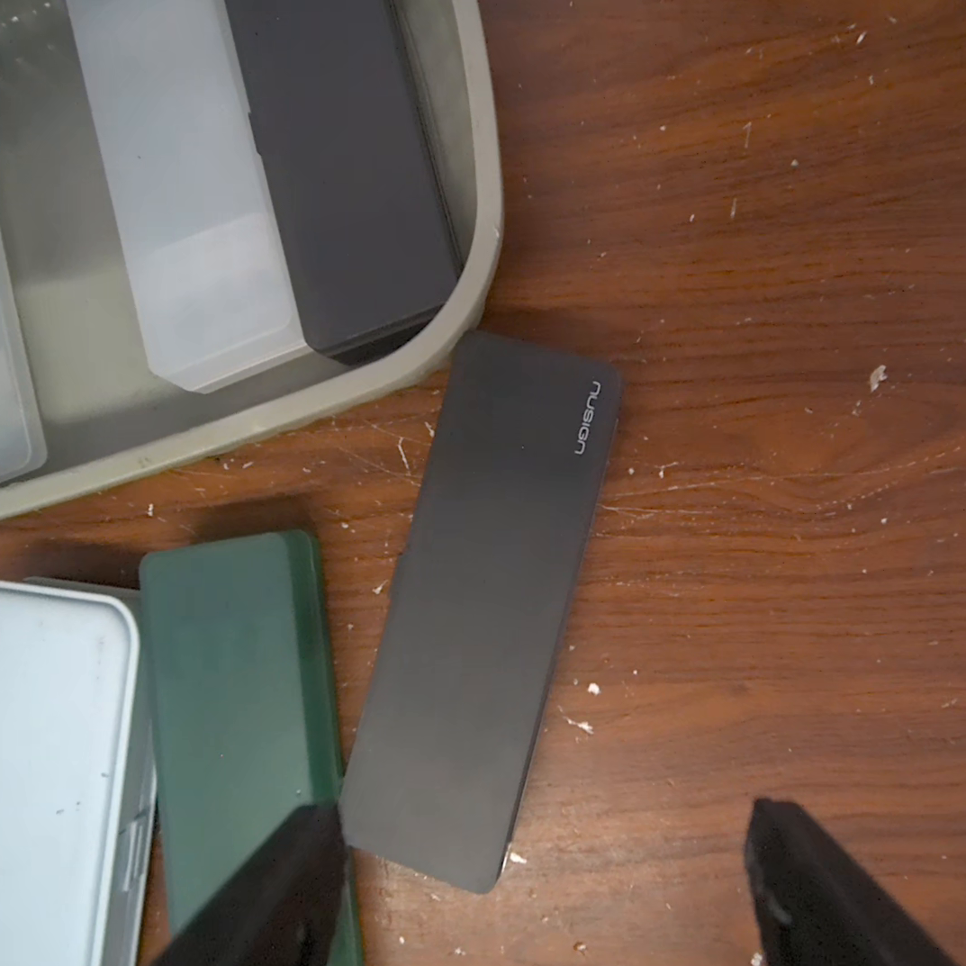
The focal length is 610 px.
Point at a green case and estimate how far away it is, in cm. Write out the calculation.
Location: (237, 637)
Edges: (156, 738), (337, 720)
Apparent span = sqrt((337 - 156)**2 + (738 - 720)**2) = 182 px
Actual span ~ 7.3 cm
Distance from the camera = focal length * actual span / apparent span = 610 * 7.3 / 182 = 24.5 cm
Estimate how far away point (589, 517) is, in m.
0.237
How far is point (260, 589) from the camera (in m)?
0.249
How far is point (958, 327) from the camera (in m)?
0.248
